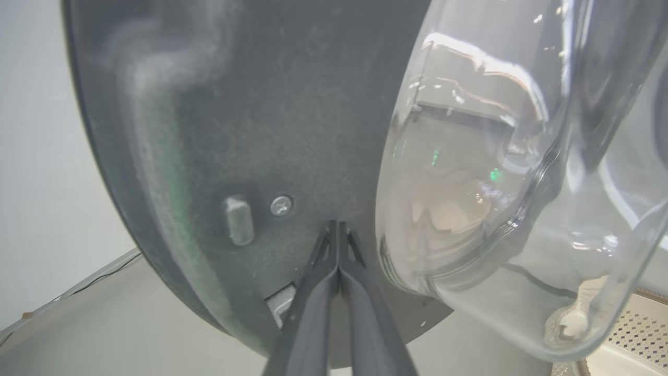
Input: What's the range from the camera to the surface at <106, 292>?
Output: 0.540 metres
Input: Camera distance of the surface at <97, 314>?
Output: 0.504 metres
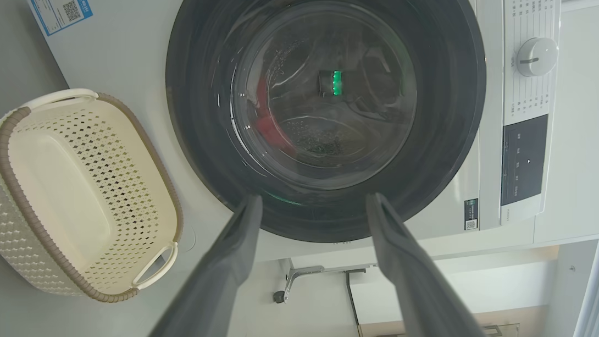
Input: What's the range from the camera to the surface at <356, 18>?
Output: 0.387 metres
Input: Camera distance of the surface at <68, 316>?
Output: 0.413 metres
